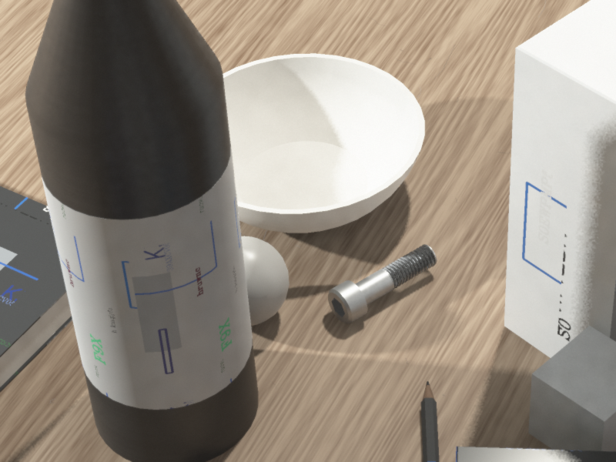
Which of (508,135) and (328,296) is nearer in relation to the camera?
(328,296)

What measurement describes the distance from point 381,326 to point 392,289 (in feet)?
0.07

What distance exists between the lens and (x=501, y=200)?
843mm

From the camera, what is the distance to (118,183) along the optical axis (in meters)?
0.61

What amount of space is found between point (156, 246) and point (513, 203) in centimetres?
17.4

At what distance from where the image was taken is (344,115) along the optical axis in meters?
0.88

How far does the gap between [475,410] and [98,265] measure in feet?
0.65

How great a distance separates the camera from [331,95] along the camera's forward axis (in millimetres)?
879

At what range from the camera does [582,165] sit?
2.201ft

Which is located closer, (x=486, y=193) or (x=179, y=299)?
(x=179, y=299)

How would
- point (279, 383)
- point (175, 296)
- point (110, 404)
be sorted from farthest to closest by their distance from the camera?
1. point (279, 383)
2. point (110, 404)
3. point (175, 296)

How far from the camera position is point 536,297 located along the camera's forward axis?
0.74 meters

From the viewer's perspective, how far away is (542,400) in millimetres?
708

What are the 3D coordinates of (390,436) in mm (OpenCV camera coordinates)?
(37, 92, 732)

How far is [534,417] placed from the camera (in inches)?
28.32

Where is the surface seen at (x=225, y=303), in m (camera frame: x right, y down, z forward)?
(-0.034, 0.030, 0.677)

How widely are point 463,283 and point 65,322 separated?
0.639 feet
